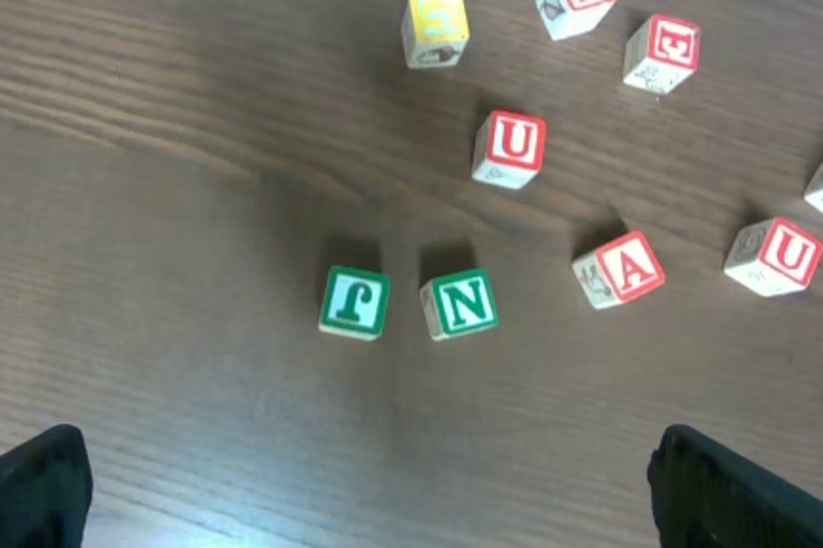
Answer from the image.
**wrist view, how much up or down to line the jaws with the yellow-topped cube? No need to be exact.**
Up 0.03 meters.

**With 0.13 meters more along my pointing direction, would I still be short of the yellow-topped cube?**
Yes.

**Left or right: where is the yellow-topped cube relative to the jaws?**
Right.

